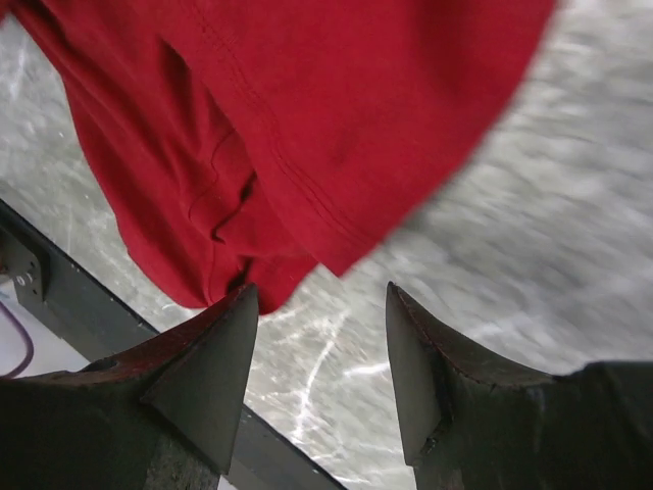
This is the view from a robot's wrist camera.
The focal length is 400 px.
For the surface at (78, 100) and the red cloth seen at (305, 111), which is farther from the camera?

surface at (78, 100)

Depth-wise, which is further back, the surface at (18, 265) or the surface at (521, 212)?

surface at (18, 265)

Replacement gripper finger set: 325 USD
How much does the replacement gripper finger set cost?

The replacement gripper finger set costs 325 USD.

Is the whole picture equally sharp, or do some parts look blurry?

It isn't equally sharp, as the right side of the picture looks noticeably blurry.

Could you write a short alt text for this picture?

A robot gripper's two dark fingers hover over a crumpled piece of red fabric on a grey and white surface.

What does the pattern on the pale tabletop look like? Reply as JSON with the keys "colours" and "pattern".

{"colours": ["grey", "white"], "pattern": "marbled, with pale veins"}

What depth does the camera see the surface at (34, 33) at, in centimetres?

21.9

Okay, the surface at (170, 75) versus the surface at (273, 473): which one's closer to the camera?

surface at (170, 75)

